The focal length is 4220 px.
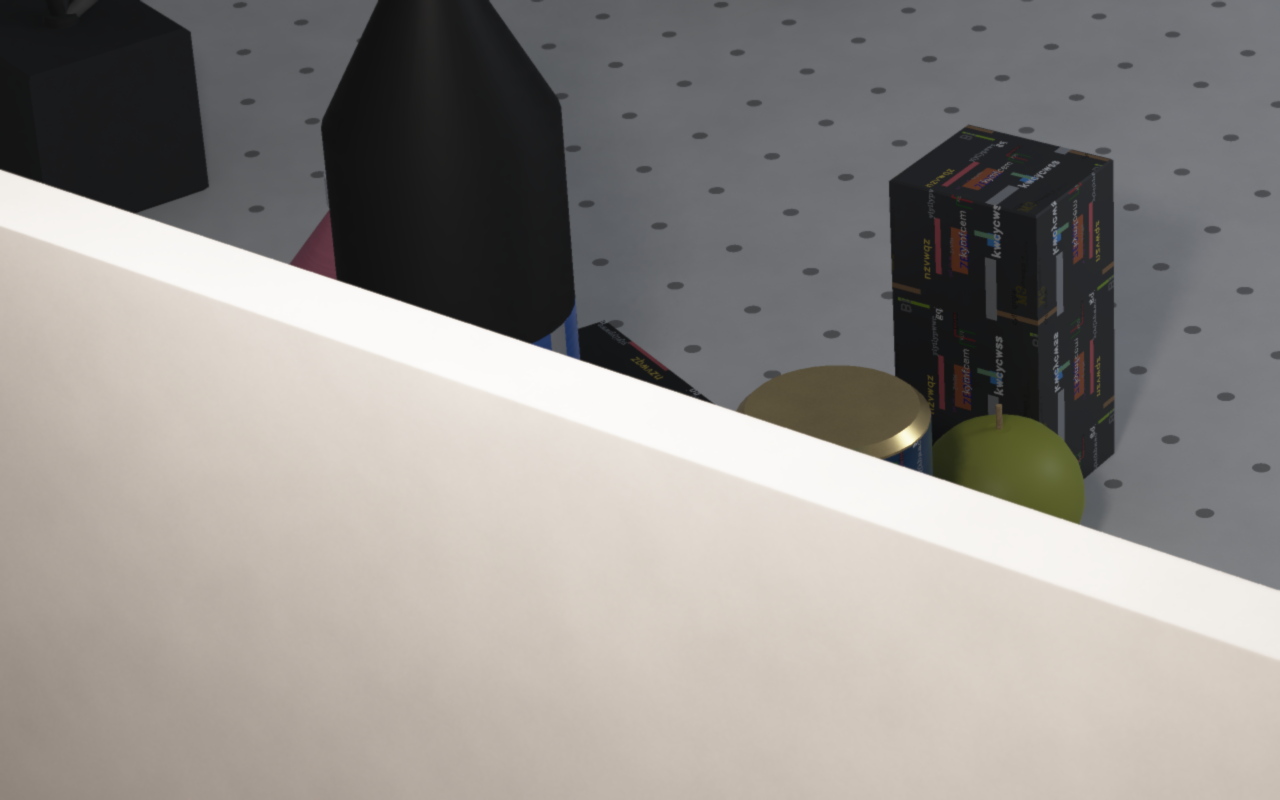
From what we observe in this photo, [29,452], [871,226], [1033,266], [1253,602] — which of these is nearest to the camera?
[1253,602]

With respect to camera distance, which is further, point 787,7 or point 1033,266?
point 787,7

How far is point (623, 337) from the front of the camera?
1800 mm

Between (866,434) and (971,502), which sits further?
(866,434)

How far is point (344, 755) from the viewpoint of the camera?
0.929 m

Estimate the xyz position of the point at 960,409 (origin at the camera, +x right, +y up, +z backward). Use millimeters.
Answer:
(131, -4, -1721)

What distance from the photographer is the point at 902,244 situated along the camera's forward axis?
1701mm

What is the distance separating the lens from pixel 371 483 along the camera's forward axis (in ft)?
2.898

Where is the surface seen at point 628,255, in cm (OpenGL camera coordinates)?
(-0.5, 6.7, -194.9)

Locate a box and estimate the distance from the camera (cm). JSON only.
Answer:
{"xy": [1008, 286], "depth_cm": 167.8}

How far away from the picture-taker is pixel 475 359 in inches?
33.86

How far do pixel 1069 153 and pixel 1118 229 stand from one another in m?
0.247

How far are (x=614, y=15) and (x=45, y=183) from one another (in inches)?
13.92

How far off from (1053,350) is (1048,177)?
0.070 metres

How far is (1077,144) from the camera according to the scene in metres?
2.025

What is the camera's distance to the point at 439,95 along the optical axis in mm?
1501

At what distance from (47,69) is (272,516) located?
3.561ft

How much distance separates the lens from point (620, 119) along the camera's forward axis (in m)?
2.080
